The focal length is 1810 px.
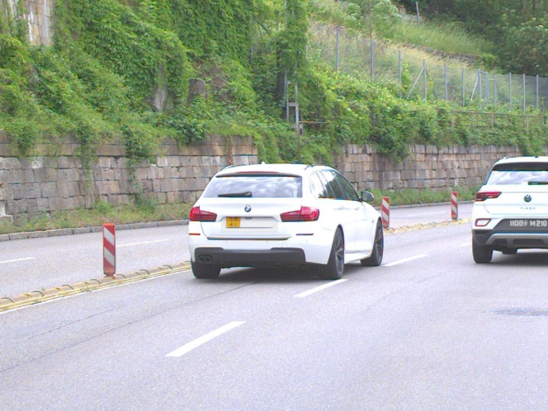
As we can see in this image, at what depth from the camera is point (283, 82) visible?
53.5 m

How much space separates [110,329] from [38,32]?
25.2 m

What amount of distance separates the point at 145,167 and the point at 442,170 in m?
20.6

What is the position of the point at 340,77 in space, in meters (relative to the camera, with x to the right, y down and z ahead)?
(2.01, -3.86, 55.08)

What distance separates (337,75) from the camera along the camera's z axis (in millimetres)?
55046

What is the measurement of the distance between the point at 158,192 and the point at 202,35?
844cm

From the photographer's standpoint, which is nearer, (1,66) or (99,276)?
(99,276)

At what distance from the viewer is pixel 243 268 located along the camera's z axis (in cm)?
2229

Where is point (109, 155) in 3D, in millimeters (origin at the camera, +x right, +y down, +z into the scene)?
(-3624, -1094, 40130)

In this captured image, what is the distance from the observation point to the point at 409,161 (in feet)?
189

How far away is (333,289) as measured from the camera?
21015 millimetres

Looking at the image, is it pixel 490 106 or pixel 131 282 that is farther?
pixel 490 106

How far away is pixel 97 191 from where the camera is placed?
3953 cm

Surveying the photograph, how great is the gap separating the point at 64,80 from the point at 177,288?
1933cm

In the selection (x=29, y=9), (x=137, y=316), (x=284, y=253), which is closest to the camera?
(x=137, y=316)

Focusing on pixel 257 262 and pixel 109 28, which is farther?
pixel 109 28

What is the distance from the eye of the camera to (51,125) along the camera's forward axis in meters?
37.3

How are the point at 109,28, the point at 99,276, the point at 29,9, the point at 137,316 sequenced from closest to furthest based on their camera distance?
the point at 137,316, the point at 99,276, the point at 29,9, the point at 109,28

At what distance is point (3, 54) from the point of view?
3808 cm

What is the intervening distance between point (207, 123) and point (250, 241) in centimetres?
2358

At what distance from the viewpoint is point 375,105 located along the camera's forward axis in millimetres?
55583

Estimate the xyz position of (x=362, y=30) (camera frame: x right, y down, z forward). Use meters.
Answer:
(3.07, -6.00, 62.64)

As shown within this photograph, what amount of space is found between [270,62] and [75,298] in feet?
115
